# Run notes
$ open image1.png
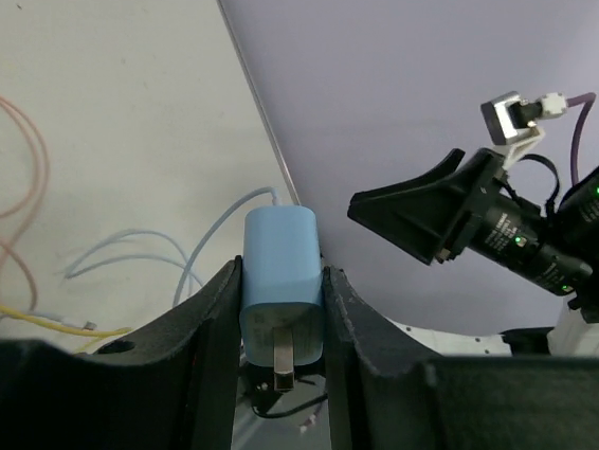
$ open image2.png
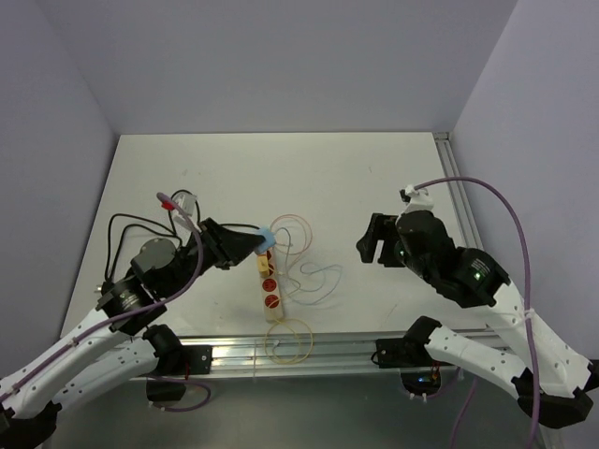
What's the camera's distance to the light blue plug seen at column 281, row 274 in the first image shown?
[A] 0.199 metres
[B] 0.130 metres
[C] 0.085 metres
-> [B]
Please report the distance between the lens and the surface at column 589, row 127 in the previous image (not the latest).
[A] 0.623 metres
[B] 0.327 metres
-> [A]
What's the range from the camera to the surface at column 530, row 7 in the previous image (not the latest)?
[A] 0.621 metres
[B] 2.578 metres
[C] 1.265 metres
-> [A]
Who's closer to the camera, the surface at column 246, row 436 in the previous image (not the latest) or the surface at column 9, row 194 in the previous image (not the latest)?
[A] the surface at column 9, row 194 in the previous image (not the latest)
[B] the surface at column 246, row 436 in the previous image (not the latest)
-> [A]
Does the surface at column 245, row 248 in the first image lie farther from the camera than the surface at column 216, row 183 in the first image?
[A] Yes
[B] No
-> [B]
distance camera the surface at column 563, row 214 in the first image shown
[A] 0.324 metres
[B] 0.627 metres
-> [A]
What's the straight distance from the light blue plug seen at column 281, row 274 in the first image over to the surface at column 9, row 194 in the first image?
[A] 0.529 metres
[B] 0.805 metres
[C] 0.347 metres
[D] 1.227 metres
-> [C]
